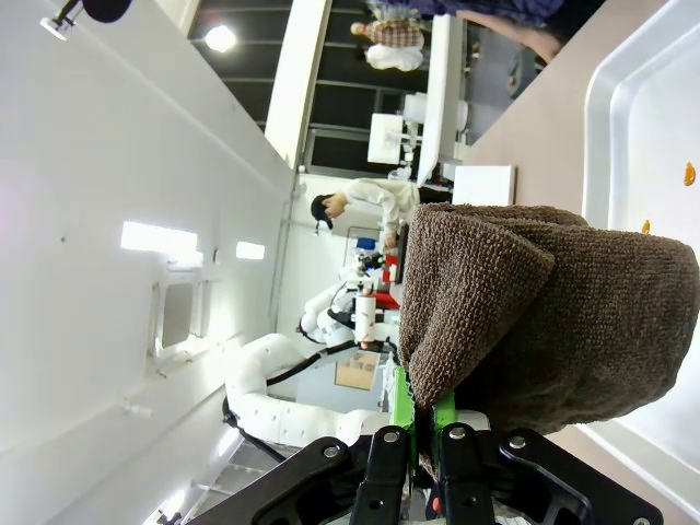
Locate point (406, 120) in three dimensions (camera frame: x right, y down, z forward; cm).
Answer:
(78.7, -193.7, 475.7)

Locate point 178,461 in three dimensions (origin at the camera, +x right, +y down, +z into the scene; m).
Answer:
(-1.478, 1.671, 3.105)

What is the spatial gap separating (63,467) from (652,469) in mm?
2503

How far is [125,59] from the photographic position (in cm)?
190.4

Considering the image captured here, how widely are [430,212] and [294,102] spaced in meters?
6.007

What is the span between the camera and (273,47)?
5.408 meters

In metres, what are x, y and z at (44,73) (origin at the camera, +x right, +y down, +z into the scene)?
(-1.433, -0.959, 1.341)

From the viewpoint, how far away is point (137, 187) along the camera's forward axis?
92.32 inches

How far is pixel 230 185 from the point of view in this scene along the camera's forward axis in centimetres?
384.4

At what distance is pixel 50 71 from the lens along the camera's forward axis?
1378 mm

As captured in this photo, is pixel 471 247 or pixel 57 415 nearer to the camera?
pixel 471 247

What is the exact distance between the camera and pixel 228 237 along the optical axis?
12.910ft

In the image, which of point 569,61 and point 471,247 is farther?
point 569,61

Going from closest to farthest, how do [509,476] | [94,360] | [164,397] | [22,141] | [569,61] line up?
[509,476]
[569,61]
[22,141]
[94,360]
[164,397]

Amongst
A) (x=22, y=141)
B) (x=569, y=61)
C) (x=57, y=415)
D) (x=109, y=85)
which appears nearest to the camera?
(x=569, y=61)

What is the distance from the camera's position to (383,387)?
10.260ft

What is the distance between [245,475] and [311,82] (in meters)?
5.442

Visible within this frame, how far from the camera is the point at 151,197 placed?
252.1 centimetres

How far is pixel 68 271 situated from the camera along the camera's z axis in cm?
179.0

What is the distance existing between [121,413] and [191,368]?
1088 millimetres

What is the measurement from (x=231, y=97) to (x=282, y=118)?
2131mm

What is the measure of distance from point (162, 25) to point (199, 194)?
1.478 metres

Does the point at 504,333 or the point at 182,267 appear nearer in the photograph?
the point at 504,333
